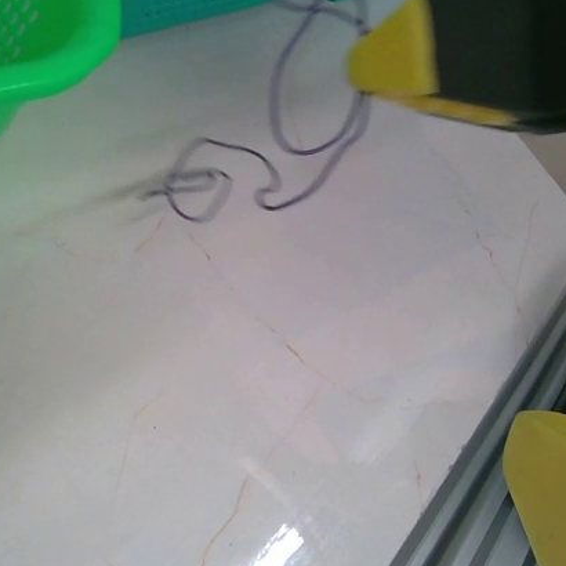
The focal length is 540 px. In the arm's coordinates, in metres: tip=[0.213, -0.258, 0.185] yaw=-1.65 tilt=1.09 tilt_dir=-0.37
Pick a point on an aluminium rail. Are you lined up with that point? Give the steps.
Aluminium rail: at (532, 365)
Spot straight below the gripper: (39, 520)
Error right in the image ≈ 0.356 m
Error up in the image ≈ 0.120 m
Image right, in the arm's axes = (cos(yaw), sin(yaw)) = (cos(-1.65), sin(-1.65)) = (-0.079, -0.997)
Image up, in the arm's axes = (-sin(yaw), cos(yaw)) = (0.997, -0.079)
Move = error right * image right + error up * image up = 0.356 * (-0.079, -0.997) + 0.120 * (0.997, -0.079) = (0.092, -0.364) m
Goal = tip + move = (0.213, -0.258) + (0.092, -0.364) = (0.305, -0.622) m
Distance to move = sqrt(0.092^2 + (-0.364)^2) = 0.375 m
Lined up (within 0.02 m)? 0.375 >= 0.02, so no
